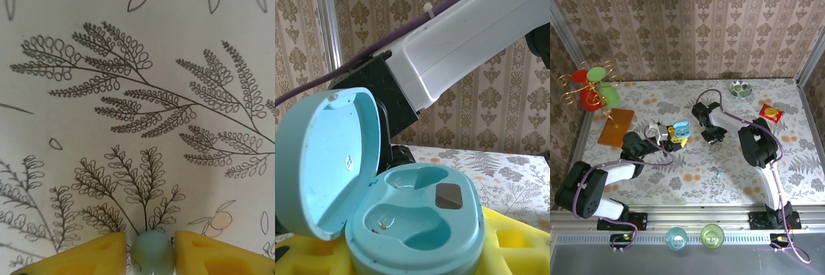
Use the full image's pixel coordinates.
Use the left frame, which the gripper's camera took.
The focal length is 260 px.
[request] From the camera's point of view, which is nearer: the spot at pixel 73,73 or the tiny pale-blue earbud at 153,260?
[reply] The spot at pixel 73,73 is closest.
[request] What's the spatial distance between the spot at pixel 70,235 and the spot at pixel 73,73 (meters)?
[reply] Straight line: 0.05 meters.
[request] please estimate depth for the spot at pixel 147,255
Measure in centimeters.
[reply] The depth is 9 centimeters.
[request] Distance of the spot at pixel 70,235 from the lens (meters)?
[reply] Estimated at 0.09 meters.
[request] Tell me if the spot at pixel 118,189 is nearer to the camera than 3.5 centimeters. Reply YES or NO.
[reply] NO.
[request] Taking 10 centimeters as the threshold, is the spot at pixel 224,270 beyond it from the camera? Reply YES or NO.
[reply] NO.
